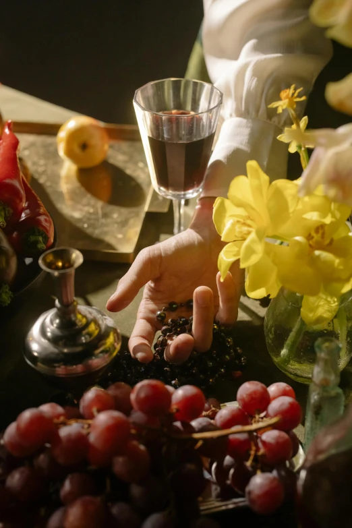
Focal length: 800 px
Depth comparison of the red chili pepper at (x=33, y=226) and the spot at pixel (x=329, y=178): the farther is the red chili pepper at (x=33, y=226).
The spot at pixel (x=141, y=441) is at a depth of 18.7 inches.
The yellow fruit at (x=83, y=141) and the red chili pepper at (x=33, y=226) sit about 7.6 inches from each other.
